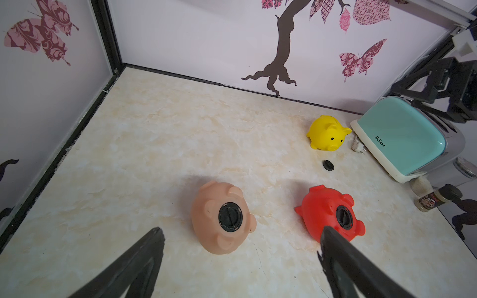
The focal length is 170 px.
So how far is the red piggy bank at (322, 209) from the peach-pink piggy bank at (221, 219)?
A. 21.4 cm
B. 12.7 cm
C. 7.5 cm
D. 4.4 cm
Answer: A. 21.4 cm
Would you mind estimating how wide the peach-pink piggy bank at (221, 219) is?
A. 6.0 cm
B. 9.7 cm
Answer: B. 9.7 cm
Identify the one closer to the camera: the spice jar or the peach-pink piggy bank at (221, 219).
A. the peach-pink piggy bank
B. the spice jar
Answer: A. the peach-pink piggy bank
